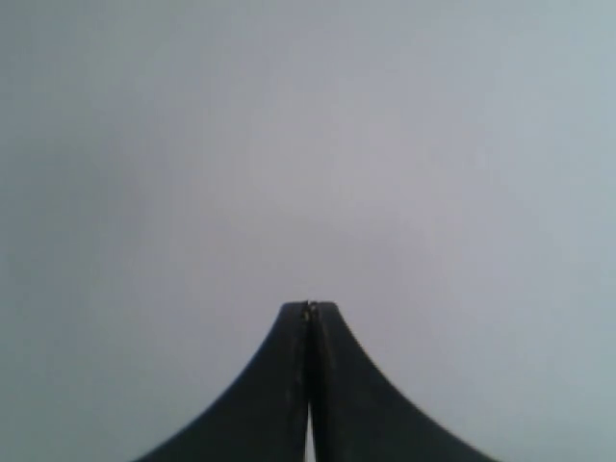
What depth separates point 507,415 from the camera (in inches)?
14.52

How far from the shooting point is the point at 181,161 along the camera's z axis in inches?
14.75

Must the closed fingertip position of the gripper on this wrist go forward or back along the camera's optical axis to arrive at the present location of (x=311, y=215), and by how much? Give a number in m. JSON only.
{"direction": "forward", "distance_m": 0.254}

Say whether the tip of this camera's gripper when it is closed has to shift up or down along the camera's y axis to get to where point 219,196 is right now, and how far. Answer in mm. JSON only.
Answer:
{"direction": "up", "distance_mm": 42}

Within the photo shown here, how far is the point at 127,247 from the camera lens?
1.202 ft

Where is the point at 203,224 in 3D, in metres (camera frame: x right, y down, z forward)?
(-0.081, 0.012, 0.370)

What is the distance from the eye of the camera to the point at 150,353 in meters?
0.359

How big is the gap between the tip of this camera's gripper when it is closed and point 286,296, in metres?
0.251

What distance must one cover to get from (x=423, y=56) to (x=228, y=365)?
0.948ft

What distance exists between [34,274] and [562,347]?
41.1 cm

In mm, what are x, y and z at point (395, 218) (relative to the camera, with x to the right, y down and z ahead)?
(70, 8, 377)

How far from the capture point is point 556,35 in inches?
15.51

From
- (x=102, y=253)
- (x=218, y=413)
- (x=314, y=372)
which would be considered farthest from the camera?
(x=102, y=253)

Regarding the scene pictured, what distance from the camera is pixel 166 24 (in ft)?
1.261

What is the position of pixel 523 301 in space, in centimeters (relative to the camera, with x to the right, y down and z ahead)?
(17.1, 7.3, 37.7)

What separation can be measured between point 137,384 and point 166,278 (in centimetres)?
8.0

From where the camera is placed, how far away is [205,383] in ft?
1.177

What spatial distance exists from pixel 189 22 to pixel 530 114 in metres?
0.286

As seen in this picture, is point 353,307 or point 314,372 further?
point 353,307

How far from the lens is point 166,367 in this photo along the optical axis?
1.178ft

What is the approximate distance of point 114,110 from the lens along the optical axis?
376mm

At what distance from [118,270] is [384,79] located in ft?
0.846

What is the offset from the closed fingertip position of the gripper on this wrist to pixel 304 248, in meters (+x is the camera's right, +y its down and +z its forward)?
(-0.003, -0.001, 0.252)

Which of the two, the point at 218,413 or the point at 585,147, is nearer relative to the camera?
the point at 218,413

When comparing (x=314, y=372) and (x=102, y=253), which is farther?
(x=102, y=253)

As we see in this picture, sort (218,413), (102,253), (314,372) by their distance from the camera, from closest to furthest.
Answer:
(218,413) < (314,372) < (102,253)

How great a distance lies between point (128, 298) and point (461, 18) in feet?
1.139
